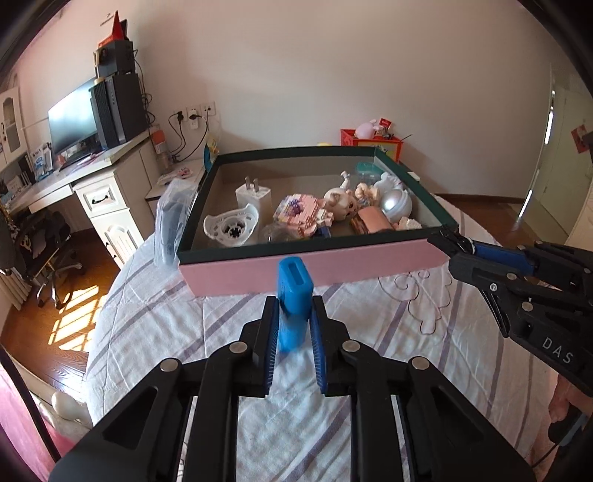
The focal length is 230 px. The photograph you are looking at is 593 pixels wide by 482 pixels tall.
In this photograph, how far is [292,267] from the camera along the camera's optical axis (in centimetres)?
10.9

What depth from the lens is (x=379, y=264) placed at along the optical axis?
0.206 meters

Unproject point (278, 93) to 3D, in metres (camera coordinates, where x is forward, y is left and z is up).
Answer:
(1.058, 0.071, 0.830)

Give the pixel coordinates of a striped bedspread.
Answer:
(155, 326)

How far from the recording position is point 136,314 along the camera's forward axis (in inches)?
7.21

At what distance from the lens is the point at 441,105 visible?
112.1 centimetres

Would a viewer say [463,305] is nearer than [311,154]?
Yes

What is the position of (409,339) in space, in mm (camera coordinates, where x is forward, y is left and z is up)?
(166, -102, -82)

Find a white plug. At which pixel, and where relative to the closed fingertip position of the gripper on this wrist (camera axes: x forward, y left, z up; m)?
(255,194), offset (0.115, 0.040, 0.089)

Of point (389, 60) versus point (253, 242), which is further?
point (389, 60)

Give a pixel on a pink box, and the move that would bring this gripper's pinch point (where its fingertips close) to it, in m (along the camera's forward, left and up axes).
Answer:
(315, 266), offset (0.066, -0.021, 0.016)

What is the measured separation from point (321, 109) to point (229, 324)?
4.264 ft

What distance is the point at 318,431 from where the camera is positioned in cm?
11.6

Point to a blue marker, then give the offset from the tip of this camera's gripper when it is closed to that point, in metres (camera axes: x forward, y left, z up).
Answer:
[294,297], offset (-0.032, -0.001, 0.011)

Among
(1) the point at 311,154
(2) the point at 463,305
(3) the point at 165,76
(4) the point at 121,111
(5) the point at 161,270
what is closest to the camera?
(2) the point at 463,305

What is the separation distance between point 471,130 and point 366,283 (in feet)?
6.432

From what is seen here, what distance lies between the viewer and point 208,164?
1.101m

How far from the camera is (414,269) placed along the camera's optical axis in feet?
0.727

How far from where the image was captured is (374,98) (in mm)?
1113

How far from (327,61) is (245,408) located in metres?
1.413

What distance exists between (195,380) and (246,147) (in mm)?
1359
